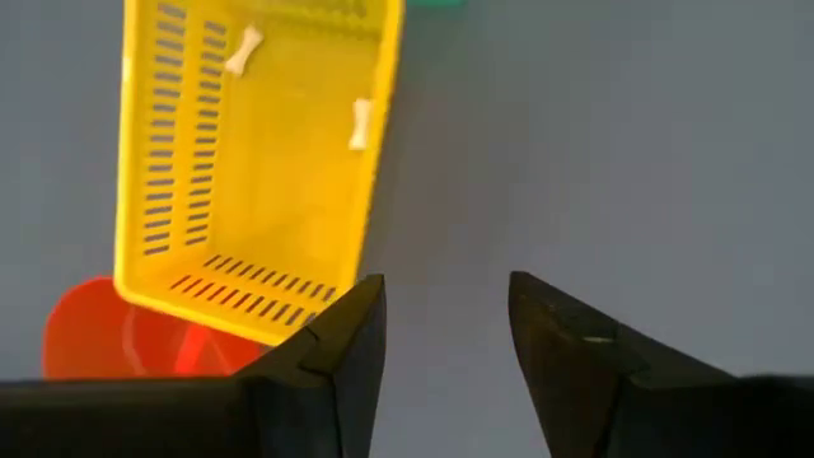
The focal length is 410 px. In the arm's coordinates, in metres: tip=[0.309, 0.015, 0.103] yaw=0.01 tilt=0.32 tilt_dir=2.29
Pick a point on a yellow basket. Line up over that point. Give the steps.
Yellow basket: at (191, 152)
Where the gripper would land: (469, 240)
Error right in the picture ≈ -0.140 m
Error up in the picture ≈ 0.045 m
Picture right, in the arm's axes = (cos(yaw), sin(yaw)) = (cos(0.01), sin(0.01)) = (1.000, 0.010)
Picture up, in the arm's axes = (-sin(yaw), cos(yaw)) = (-0.010, 1.000)
Move = error right × picture right + error up × picture up = -0.140 × (1.000, 0.010) + 0.045 × (-0.010, 1.000) = (-0.140, 0.044) m
Target = tip + move = (0.309, 0.015) + (-0.140, 0.044) = (0.169, 0.059) m
Length of the move = √((-0.140)² + 0.044²) = 0.147 m
Lined up already (within 0.02 m)? 0.147 ≥ 0.02, so no
